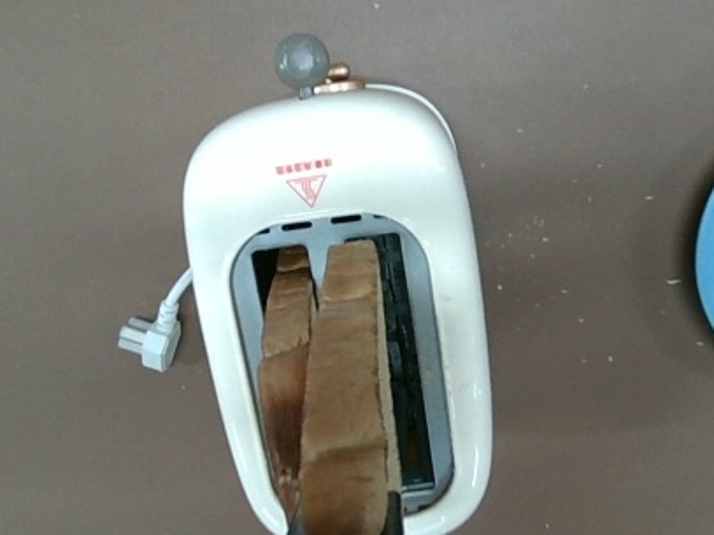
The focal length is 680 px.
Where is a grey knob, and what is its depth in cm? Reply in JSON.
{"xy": [302, 62], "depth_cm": 28.9}
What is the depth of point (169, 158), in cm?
44.7
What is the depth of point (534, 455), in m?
0.499
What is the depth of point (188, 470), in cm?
50.8
